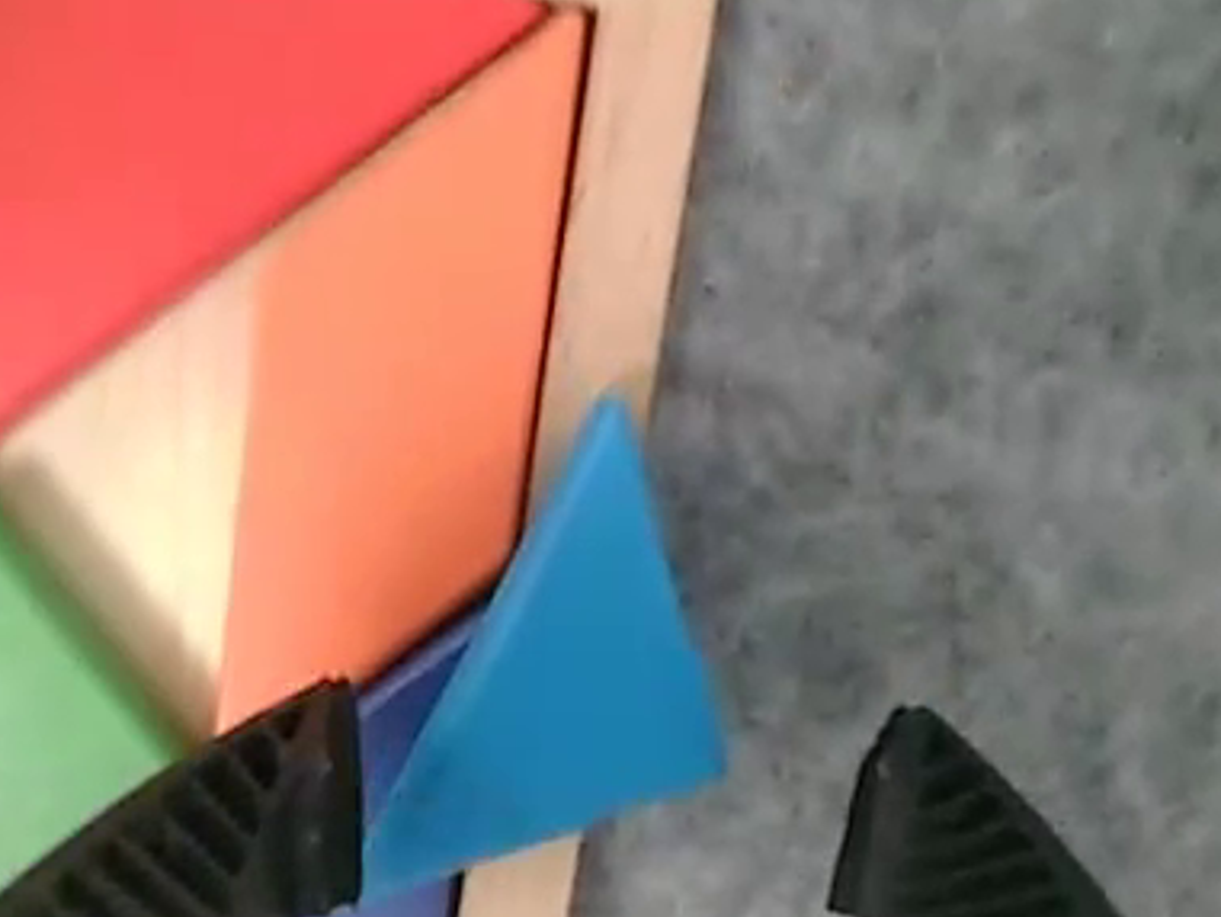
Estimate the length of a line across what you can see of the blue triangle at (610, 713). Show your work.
True span ≈ 2.4 cm
Edge pixels: (473, 640), (719, 771)
Apparent span = sqrt((719 - 473)^2 + (771 - 640)^2) = 279 px
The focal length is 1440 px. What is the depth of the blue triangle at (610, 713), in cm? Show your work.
Depth = focal length * true span / apparent span = 1440 * 2.4 / 279 = 12.4 cm
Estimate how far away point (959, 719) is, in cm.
14.1
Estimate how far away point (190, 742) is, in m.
0.136
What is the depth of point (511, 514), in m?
0.131
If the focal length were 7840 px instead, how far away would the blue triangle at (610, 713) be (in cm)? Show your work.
Depth = focal length * true span / apparent span = 7840 * 2.4 / 279 = 67.4 cm
